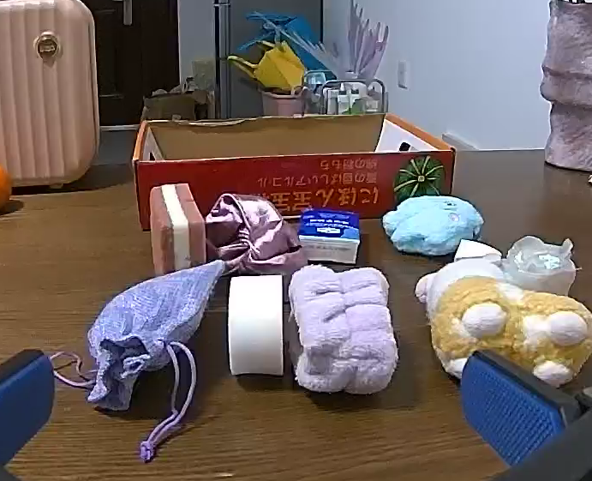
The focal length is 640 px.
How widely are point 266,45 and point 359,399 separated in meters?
2.867

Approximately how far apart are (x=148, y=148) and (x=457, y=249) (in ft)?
1.201

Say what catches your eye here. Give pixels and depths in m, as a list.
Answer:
- shiny mauve bag (251,234): 0.485 m
- folded purple towel (343,328): 0.349 m
- white sponge (257,324): 0.359 m
- lilac drawstring pouch (148,333): 0.343 m
- pink block sponge (176,225): 0.441 m

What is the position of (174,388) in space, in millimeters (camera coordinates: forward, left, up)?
(337, 65, -81)

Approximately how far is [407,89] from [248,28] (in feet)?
4.404

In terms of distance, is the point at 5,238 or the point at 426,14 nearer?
the point at 5,238

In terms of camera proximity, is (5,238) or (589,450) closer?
(589,450)

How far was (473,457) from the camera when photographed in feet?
1.029

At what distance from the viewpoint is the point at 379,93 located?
2383 millimetres

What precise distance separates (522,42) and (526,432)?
145.6 cm

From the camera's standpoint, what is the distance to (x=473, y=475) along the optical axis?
0.300 metres

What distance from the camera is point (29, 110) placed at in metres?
0.703

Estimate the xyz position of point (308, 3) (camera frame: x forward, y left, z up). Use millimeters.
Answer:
(3244, -77, 1249)

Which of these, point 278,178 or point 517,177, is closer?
point 278,178

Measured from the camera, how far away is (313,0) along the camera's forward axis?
324.3cm

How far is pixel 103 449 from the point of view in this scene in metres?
0.315

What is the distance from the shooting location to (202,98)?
4.567 m

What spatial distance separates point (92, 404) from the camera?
1.135 ft
